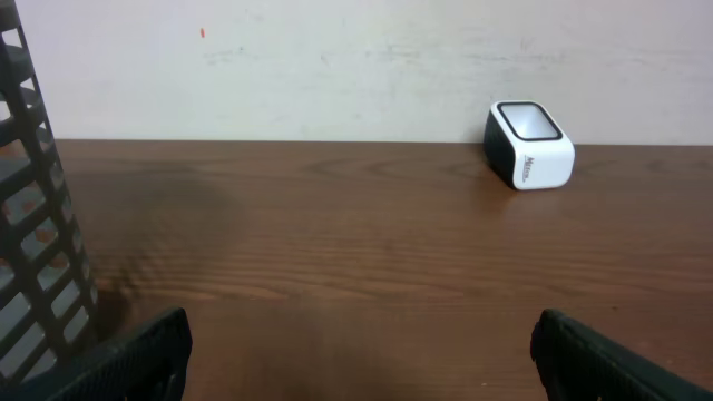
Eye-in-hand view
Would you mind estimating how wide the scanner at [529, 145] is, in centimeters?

Roughly 12.1cm.

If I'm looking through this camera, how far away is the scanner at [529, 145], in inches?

Approximately 18.0in.

